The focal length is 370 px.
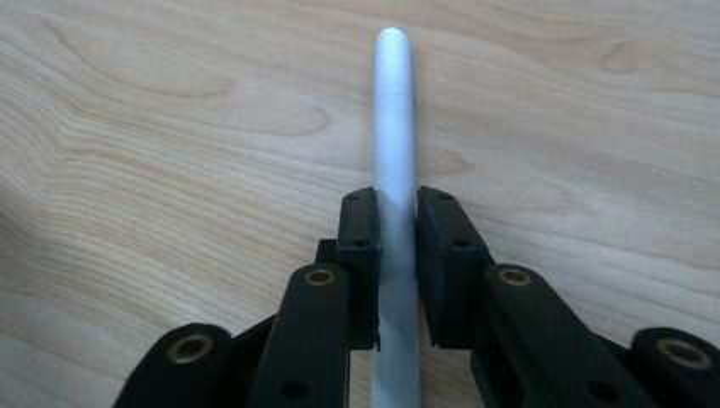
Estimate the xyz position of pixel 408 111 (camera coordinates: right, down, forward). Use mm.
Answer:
(15, -28, 114)

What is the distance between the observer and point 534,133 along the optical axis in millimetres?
123

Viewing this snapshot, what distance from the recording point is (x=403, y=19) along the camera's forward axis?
144mm

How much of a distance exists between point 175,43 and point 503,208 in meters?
0.142

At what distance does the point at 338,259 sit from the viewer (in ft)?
0.247

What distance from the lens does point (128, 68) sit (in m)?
0.148

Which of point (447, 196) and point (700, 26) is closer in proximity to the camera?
point (447, 196)

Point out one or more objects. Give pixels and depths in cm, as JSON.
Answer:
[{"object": "slim white pen", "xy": [394, 119], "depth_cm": 10.4}, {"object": "wooden table", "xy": [168, 128], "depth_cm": 13.7}]

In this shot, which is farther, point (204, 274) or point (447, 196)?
point (204, 274)

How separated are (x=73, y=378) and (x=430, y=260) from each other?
0.113 metres

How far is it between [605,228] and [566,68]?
0.059 metres

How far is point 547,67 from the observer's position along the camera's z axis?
131 millimetres

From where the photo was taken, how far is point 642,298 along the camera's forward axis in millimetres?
104

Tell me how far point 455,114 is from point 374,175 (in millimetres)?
43

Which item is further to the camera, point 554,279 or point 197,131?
point 197,131

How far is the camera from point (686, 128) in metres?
0.119

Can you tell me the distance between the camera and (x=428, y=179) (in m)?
0.112

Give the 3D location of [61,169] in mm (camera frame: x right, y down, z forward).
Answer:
(-110, -13, 135)
